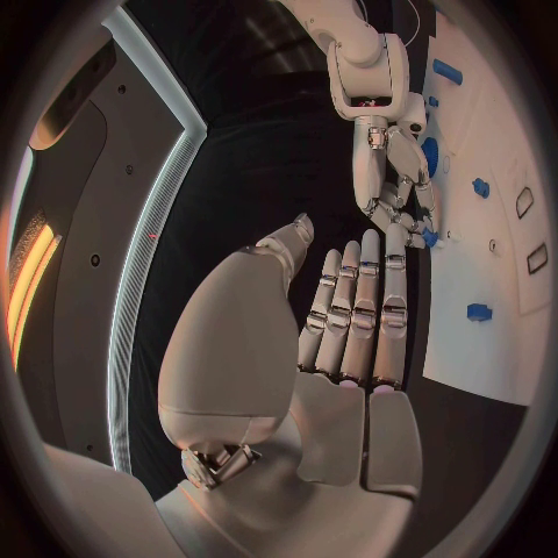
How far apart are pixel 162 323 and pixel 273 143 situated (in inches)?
47.41

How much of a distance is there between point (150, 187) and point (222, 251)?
1.03 meters

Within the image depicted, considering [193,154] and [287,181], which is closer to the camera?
[287,181]

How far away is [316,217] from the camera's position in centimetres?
65.0

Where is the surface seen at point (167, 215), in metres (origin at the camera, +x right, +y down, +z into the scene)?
(-1.002, -0.450, 1.134)

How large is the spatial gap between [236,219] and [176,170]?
984 mm

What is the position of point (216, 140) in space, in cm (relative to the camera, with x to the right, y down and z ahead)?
(-58.9, -101.5, 115.0)

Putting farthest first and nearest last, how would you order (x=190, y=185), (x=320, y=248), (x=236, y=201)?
(x=190, y=185) > (x=236, y=201) > (x=320, y=248)

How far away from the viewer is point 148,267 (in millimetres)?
1047

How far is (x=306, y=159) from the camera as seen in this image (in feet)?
2.44

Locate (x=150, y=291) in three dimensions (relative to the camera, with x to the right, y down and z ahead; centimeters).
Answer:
(-104.9, 7.6, 100.1)

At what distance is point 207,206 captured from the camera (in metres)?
0.94

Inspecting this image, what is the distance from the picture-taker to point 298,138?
0.80m

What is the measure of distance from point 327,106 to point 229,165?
0.76 meters

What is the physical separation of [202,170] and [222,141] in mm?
270

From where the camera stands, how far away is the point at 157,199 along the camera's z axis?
106.1 centimetres

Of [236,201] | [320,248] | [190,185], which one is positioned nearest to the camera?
[320,248]

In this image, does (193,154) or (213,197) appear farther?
(193,154)

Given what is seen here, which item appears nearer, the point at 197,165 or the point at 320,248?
the point at 320,248

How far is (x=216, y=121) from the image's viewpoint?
1.21 m

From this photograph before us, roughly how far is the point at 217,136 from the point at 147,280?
1.21 m

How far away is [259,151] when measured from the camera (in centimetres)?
88.6

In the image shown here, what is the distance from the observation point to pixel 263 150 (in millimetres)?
878
